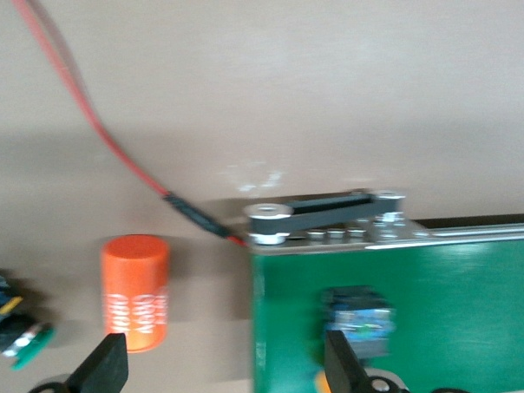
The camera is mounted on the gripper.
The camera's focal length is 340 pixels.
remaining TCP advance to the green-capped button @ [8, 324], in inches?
~3.6 in
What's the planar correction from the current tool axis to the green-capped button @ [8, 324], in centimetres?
left by 17.7 cm, down by 3.3 cm
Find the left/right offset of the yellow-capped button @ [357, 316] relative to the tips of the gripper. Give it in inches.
right by 3.4 in
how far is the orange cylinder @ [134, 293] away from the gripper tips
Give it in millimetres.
~106 mm
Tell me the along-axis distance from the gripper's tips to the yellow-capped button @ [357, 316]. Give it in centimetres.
~7.2 cm
